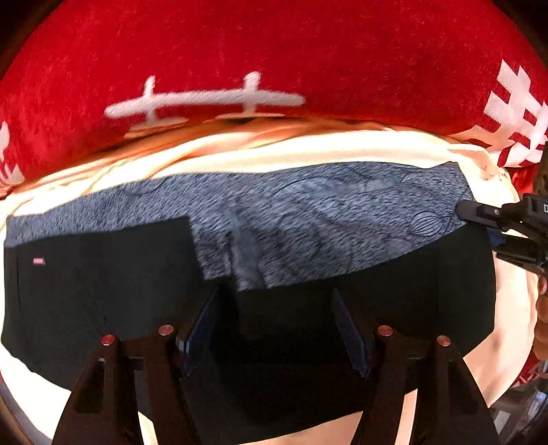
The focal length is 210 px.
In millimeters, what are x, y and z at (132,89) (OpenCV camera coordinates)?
(-74, -73, 72)

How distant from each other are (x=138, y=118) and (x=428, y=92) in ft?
0.60

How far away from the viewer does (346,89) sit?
9.8 centimetres

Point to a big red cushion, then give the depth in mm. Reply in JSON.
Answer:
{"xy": [274, 51], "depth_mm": 74}

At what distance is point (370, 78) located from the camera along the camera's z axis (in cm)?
9.0

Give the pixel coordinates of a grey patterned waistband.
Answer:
[308, 219]

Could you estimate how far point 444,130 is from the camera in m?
0.12

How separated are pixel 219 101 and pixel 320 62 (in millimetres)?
57

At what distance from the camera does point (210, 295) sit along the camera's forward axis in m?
0.10

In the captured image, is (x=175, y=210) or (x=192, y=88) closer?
(x=192, y=88)

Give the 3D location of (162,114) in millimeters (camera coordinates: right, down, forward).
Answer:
(-63, -65, 93)

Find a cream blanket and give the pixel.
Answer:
(308,151)

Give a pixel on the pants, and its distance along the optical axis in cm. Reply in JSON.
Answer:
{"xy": [103, 291], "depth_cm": 11.4}

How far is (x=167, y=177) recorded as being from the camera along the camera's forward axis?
13.4 cm

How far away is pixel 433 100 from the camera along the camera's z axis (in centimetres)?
9.6

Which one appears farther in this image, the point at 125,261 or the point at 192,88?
the point at 125,261

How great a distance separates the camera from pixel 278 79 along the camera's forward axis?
9.0cm

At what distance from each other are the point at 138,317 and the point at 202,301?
0.06 metres

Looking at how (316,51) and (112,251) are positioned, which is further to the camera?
(112,251)

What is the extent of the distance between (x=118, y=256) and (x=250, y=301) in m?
0.10

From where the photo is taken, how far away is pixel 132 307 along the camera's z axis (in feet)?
0.37
